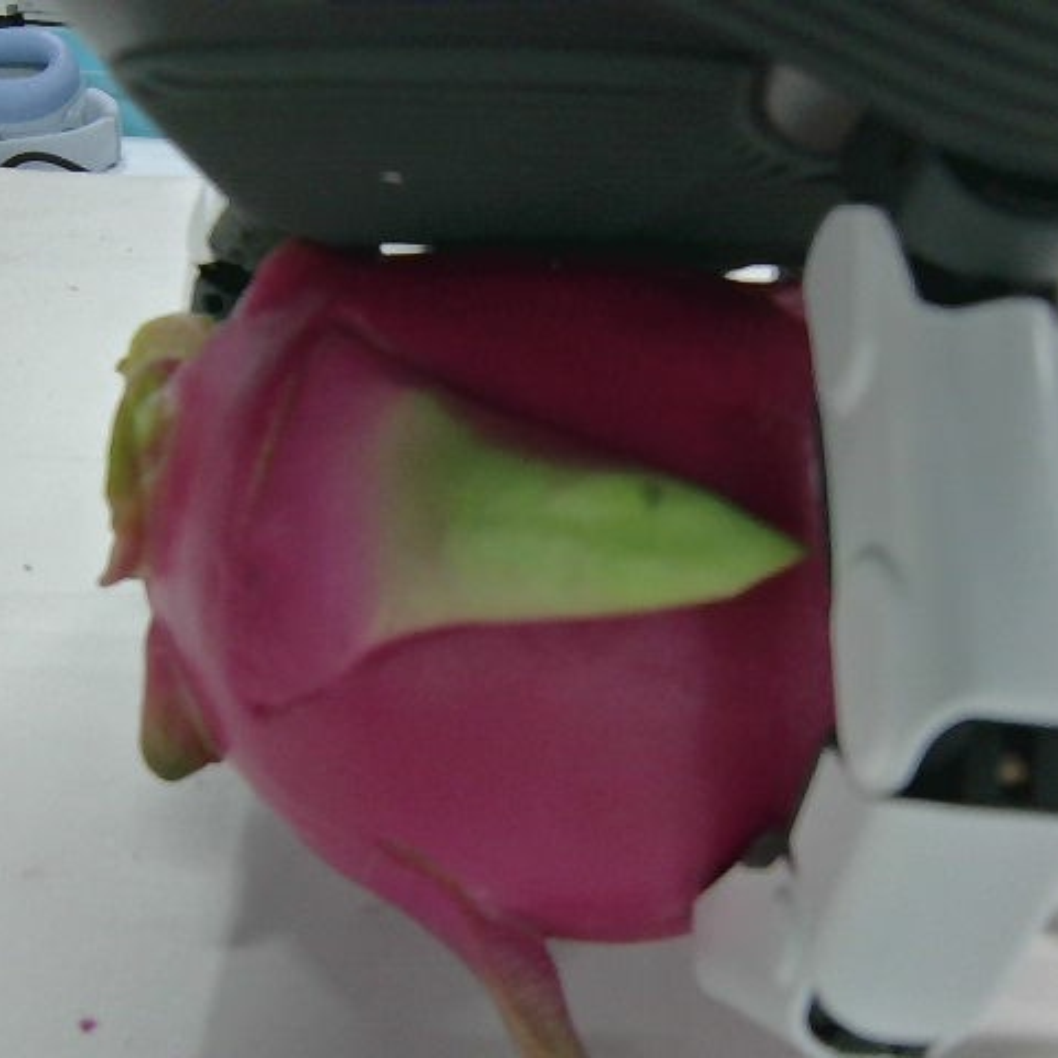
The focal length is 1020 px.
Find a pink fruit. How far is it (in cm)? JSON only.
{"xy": [532, 728], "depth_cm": 9.8}
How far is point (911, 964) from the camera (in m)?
0.080
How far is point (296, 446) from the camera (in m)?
0.095
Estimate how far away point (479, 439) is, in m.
0.092
